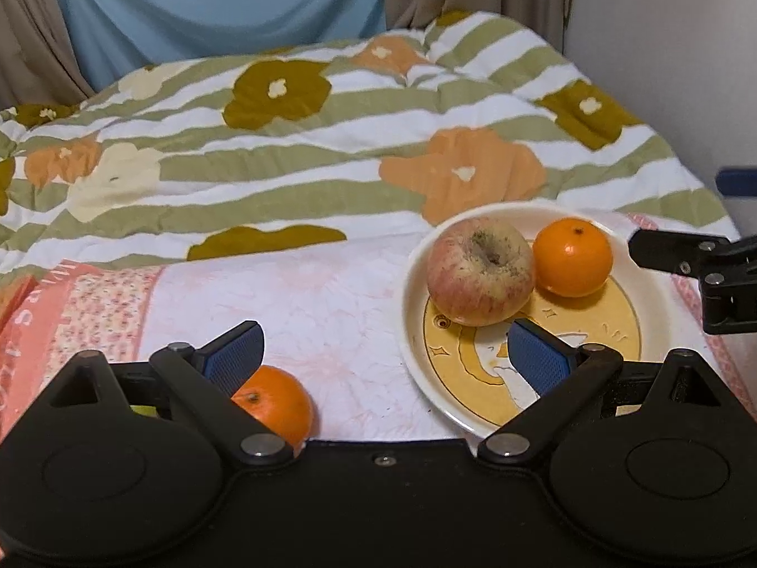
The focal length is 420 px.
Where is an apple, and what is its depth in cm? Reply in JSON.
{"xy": [480, 265], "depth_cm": 24.0}
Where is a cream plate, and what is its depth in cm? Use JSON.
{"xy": [461, 368], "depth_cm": 25.8}
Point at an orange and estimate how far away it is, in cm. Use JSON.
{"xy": [573, 252], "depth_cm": 26.6}
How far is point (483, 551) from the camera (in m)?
0.040
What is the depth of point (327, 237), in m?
0.604
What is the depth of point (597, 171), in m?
0.664
